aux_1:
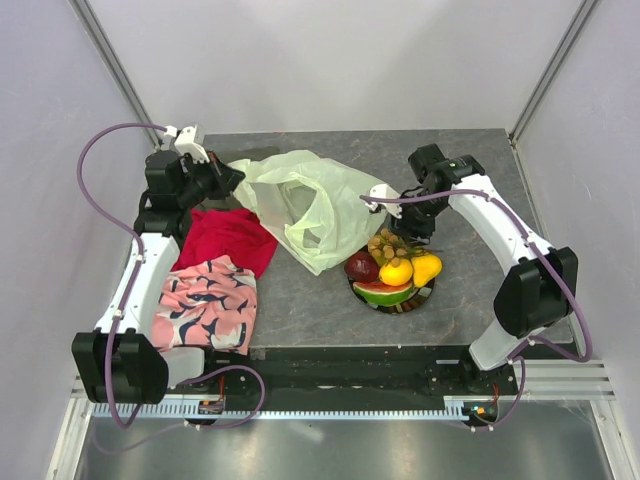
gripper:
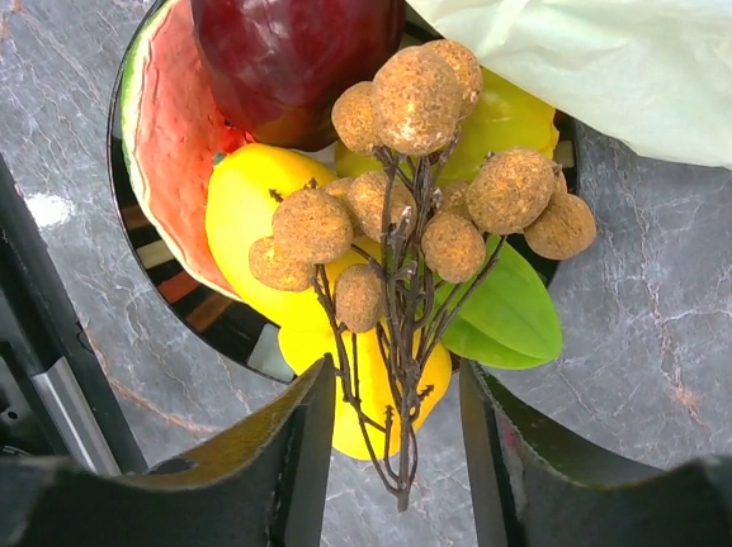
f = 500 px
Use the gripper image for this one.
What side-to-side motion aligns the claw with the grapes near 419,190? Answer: 7 millimetres right, roughly.
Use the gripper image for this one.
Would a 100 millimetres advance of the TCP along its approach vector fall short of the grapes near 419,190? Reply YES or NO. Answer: NO
